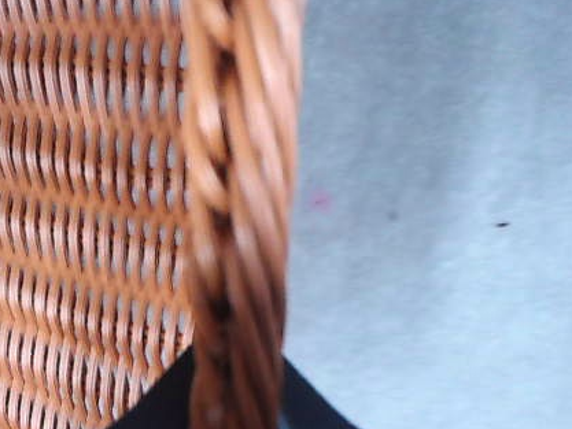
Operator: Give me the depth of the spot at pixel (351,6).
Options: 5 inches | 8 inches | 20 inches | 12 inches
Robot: 12 inches
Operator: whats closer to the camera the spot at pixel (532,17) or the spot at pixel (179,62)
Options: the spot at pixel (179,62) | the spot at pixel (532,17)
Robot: the spot at pixel (179,62)
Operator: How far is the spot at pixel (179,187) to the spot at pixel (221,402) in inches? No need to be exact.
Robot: 4 inches.
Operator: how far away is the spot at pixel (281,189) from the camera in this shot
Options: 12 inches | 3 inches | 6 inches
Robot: 3 inches
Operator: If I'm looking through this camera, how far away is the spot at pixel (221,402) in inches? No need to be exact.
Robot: 4 inches.
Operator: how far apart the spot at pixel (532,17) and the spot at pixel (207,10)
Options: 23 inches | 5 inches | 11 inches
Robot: 11 inches
